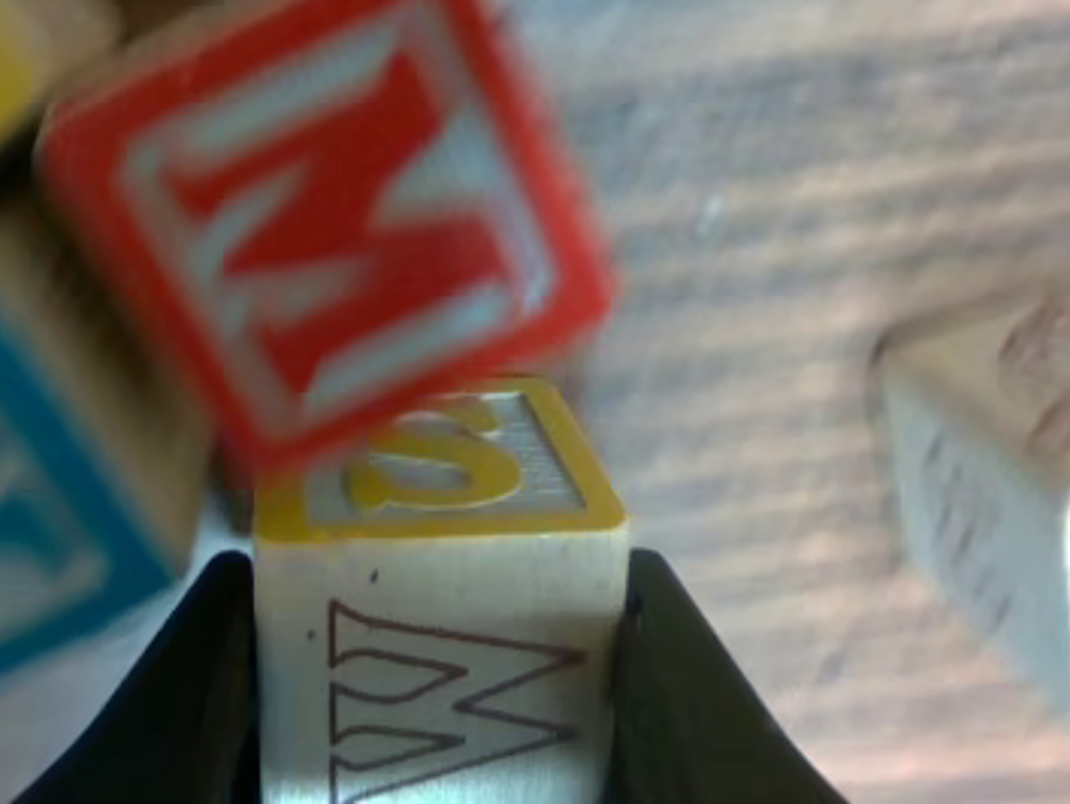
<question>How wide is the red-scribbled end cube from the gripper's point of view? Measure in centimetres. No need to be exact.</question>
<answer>3 centimeters</answer>
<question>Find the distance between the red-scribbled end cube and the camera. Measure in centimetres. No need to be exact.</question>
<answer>6 centimeters</answer>
